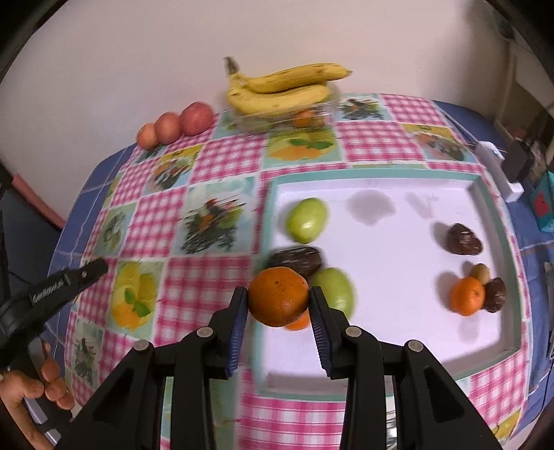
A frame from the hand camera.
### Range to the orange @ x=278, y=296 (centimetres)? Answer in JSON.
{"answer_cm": 10.5}

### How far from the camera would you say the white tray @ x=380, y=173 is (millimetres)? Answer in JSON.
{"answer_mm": 221}

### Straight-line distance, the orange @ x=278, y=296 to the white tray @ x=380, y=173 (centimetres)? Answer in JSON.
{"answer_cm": 19.9}

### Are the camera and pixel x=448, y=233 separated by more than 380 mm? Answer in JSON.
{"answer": false}

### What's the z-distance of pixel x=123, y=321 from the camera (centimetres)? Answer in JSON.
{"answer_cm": 23.3}

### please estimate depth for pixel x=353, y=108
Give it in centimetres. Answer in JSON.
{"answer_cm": 33.8}

